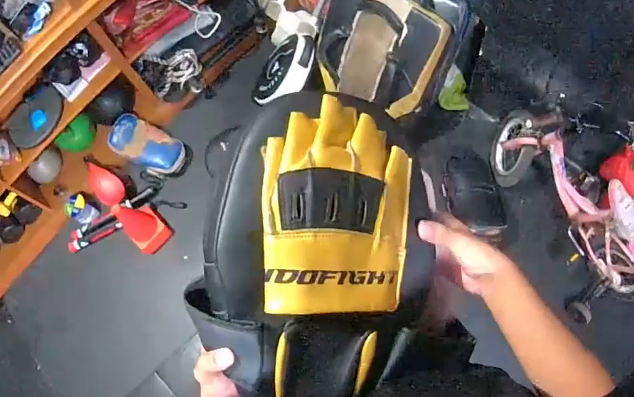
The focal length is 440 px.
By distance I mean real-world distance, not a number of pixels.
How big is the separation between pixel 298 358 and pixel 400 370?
11.7 centimetres

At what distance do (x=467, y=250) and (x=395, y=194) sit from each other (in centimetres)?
10.7

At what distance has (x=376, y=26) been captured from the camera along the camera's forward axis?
1.391 m

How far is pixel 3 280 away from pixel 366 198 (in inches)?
79.40

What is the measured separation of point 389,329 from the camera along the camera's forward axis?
1.436ft

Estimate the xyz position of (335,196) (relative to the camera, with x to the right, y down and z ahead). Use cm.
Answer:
(1.6, -0.2, 38.7)

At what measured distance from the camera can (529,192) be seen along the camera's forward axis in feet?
4.752

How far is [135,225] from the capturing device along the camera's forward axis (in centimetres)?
168.6

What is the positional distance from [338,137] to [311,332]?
0.188 m

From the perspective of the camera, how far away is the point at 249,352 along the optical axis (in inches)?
15.78

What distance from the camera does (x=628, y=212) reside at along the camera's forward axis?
1129 millimetres

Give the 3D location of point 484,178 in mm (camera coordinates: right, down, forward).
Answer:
(640, -70, 1585)

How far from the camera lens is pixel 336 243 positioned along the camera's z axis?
1.261 ft

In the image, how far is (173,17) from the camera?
5.394ft

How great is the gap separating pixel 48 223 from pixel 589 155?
2.243 meters

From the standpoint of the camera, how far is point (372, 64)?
147.5 centimetres

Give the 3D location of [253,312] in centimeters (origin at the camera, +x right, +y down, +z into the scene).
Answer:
(-5.7, 10.7, 39.7)
